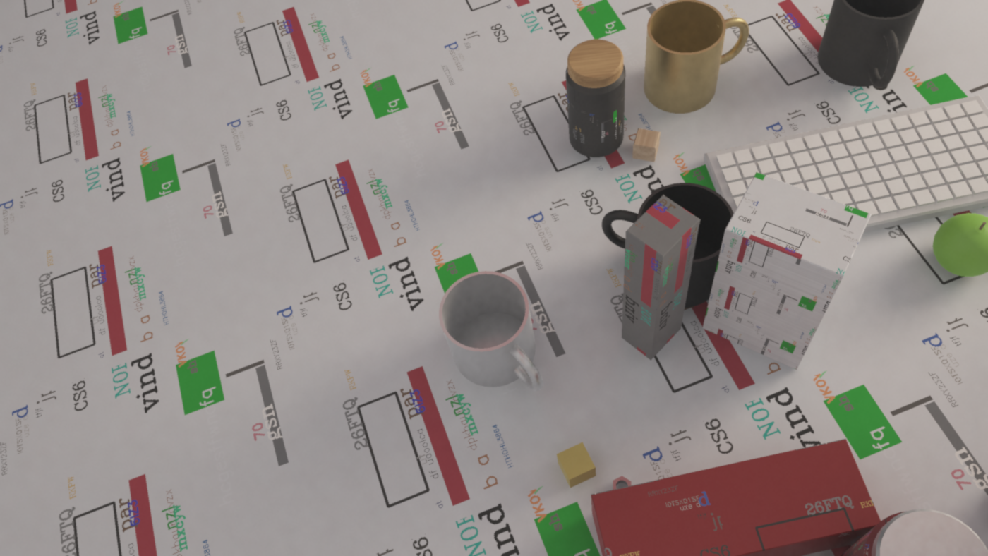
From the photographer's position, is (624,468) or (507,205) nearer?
(624,468)

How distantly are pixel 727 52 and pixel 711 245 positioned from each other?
0.247 meters

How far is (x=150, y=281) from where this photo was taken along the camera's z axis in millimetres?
905

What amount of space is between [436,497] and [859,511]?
0.353 meters

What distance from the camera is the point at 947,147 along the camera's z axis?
2.800 ft

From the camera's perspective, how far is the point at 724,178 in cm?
86.8

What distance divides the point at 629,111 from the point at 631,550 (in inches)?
19.96

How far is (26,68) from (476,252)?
2.284 feet

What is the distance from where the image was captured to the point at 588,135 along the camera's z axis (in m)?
0.881

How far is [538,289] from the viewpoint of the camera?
84.4 cm

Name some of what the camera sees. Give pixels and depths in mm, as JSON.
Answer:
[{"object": "keyboard", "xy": [876, 163], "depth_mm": 853}, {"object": "mug", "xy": [691, 71], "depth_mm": 878}]

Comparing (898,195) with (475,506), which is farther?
(898,195)

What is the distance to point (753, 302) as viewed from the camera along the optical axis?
714 millimetres

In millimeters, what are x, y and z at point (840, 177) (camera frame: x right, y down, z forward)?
(359, -104, 852)

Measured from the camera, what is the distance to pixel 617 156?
916 millimetres

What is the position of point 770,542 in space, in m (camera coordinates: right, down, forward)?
(0.214, 0.204, 0.636)

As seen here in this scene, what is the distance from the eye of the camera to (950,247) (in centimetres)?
76.7

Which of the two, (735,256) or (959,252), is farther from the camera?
(959,252)
